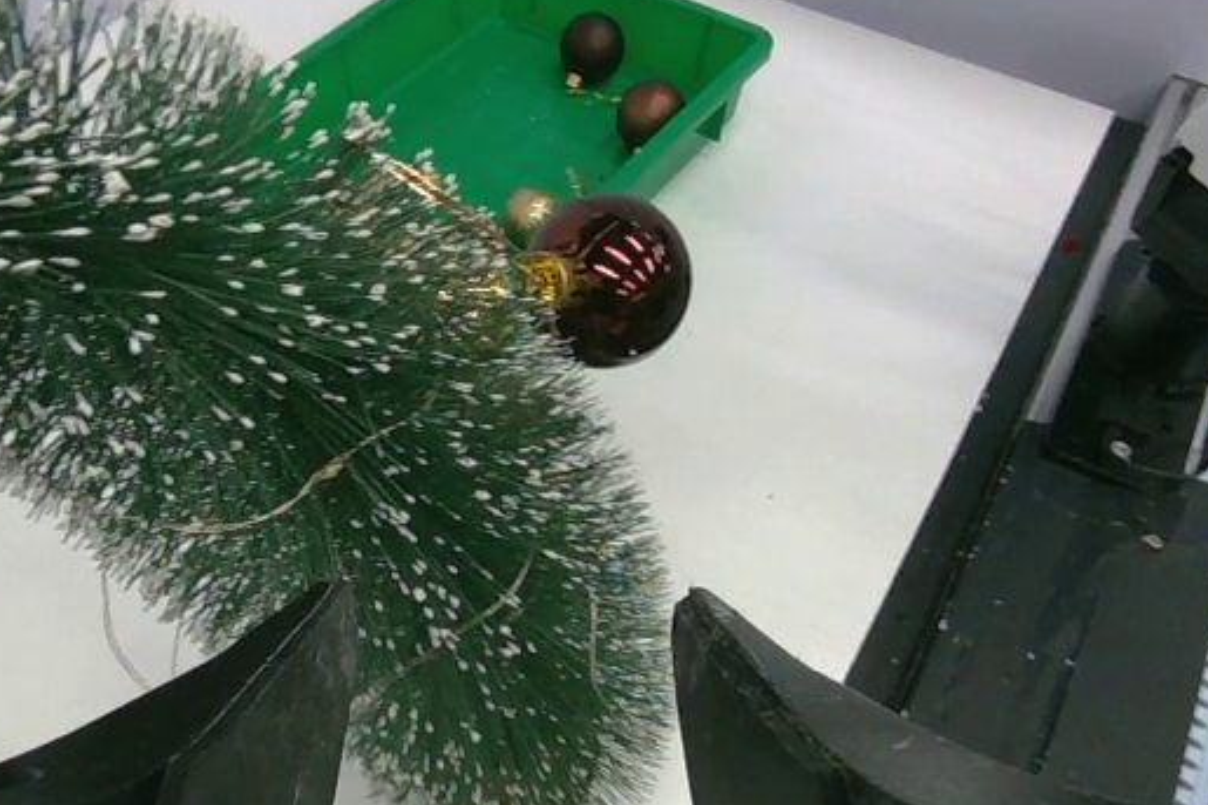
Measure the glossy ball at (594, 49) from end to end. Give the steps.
Real size ~ 4.4 cm
Edges: (561, 49), (622, 49)
Apparent size = 622 - 561 = 61 px
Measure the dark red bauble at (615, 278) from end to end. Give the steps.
Real size ~ 3.6 cm
Edges: (594, 195), (636, 361)
Apparent size = sqrt((636 - 594)**2 + (361 - 195)**2) = 171 px
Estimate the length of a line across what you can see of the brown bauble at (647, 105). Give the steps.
Real size ~ 4.5 cm
Edges: (620, 133), (670, 84)
Apparent size = sqrt((670 - 620)**2 + (133 - 84)**2) = 70 px
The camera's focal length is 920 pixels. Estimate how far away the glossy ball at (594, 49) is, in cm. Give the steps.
Distance from the camera = focal length * real size / apparent size = 920 * 4.4 / 61 = 66.4 cm
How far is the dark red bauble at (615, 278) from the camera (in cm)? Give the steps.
Distance from the camera = focal length * real size / apparent size = 920 * 3.6 / 171 = 19.4 cm
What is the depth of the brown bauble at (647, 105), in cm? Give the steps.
Distance from the camera = focal length * real size / apparent size = 920 * 4.5 / 70 = 59.1 cm
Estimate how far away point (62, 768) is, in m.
0.07
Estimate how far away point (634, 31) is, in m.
0.67
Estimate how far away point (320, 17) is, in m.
0.73
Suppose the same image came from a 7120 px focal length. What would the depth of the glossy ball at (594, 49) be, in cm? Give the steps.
Distance from the camera = focal length * real size / apparent size = 7120 * 4.4 / 61 = 513.6 cm
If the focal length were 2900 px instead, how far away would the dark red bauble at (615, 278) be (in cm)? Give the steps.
Distance from the camera = focal length * real size / apparent size = 2900 * 3.6 / 171 = 61.1 cm
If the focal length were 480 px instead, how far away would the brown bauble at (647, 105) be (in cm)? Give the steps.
Distance from the camera = focal length * real size / apparent size = 480 * 4.5 / 70 = 30.9 cm
